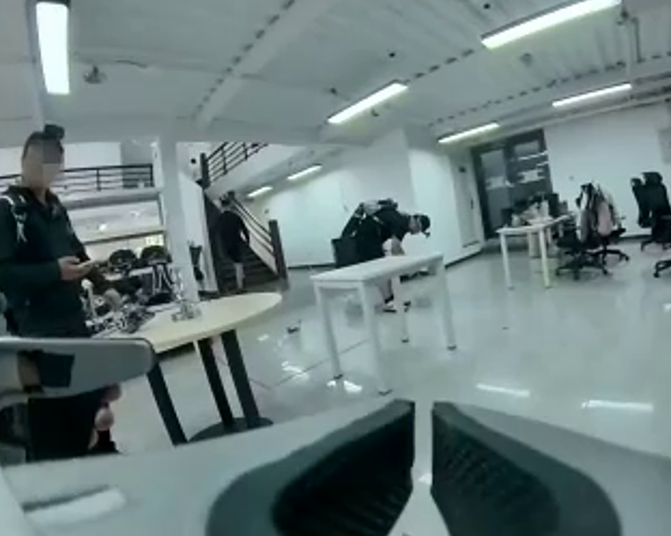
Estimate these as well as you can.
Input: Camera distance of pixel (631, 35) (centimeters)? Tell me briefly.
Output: About 221 cm.
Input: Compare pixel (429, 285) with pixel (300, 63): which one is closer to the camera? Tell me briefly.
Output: Pixel (300, 63), it seems.
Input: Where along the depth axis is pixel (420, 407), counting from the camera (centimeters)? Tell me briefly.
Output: Close to 172 cm.
